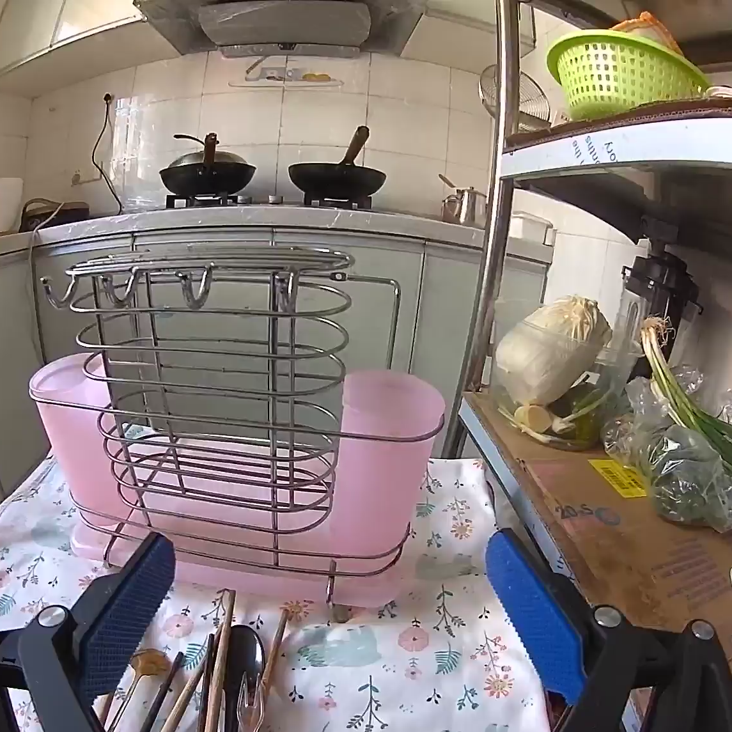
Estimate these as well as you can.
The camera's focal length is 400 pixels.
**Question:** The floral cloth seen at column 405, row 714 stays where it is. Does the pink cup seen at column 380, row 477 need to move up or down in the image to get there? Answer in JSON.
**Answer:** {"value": "down"}

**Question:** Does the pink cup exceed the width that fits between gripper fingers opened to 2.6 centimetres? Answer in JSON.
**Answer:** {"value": true}

